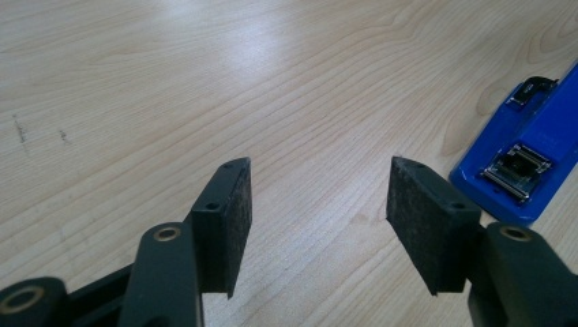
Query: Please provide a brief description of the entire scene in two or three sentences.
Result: The photo shows a light wood-grain surface with a few small dark marks on the left. Two black gripper jaws extend from the bottom, with an open space between them. At the right edge is a blue object with dark and metallic-looking parts, only partly within view.
Query: How far back from the lens is the point at [389, 164] (meters)?
Result: The camera is 0.187 m from the point at [389, 164].
Query: Quick one: depth of the point located at [525, 156] (meters)?
Result: Roughly 0.159 m.
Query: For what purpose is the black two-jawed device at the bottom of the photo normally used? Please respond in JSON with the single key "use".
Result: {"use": "grasping and holding objects"}
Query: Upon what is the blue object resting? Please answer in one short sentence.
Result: The blue object is resting on a surface with a light wood-grain finish.
